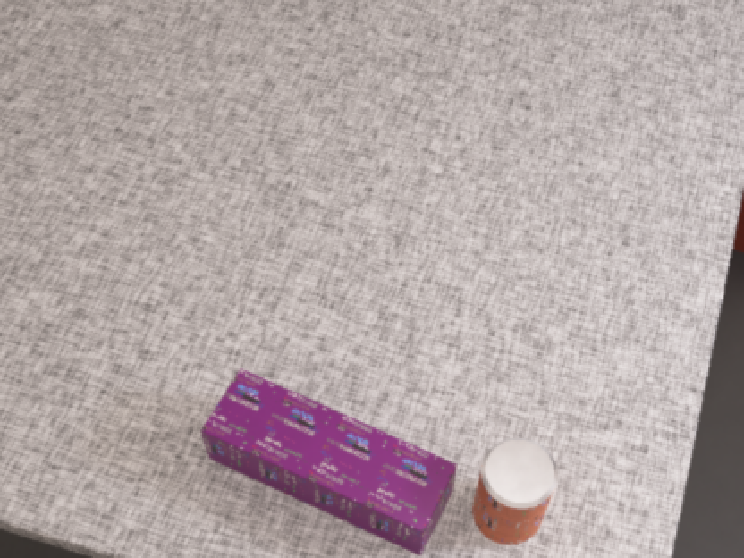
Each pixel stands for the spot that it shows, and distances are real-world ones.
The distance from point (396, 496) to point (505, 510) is 0.109 m.
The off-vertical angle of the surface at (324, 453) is 90°.
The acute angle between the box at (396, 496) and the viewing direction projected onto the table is 63°.
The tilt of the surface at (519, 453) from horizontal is 0°.
